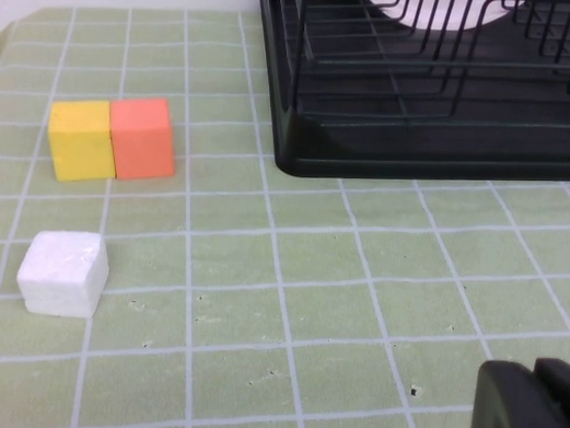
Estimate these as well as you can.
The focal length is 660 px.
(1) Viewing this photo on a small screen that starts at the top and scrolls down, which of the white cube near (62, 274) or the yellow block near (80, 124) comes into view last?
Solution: the white cube
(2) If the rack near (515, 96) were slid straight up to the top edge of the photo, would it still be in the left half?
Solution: no
